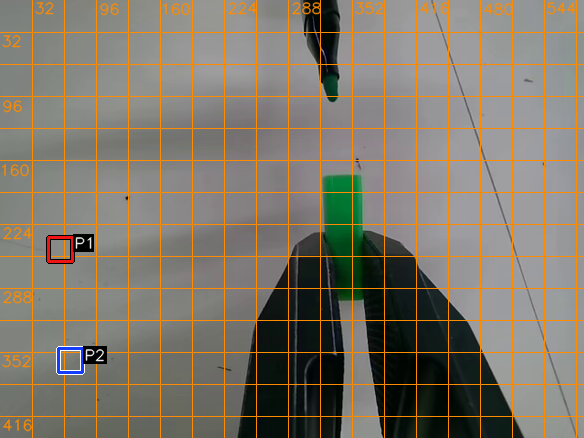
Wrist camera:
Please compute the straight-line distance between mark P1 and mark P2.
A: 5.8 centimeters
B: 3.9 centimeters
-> B
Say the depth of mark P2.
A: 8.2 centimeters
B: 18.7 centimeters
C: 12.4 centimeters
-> C
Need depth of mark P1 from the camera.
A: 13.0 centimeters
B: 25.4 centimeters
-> A
